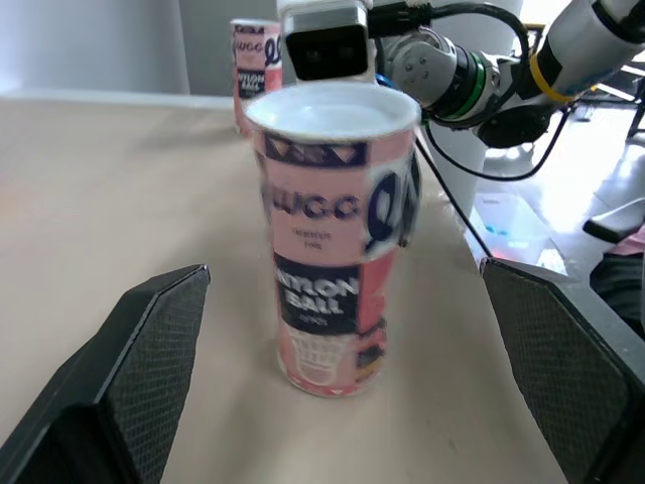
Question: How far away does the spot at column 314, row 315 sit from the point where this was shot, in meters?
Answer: 0.186m.

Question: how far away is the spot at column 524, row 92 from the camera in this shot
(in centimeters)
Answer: 36.3cm.

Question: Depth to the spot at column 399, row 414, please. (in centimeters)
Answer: 20.8cm.

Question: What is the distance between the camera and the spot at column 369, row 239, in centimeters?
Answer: 16.7cm.

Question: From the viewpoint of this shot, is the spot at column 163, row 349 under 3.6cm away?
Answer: No.

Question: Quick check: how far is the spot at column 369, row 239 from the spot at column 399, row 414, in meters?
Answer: 0.103m.

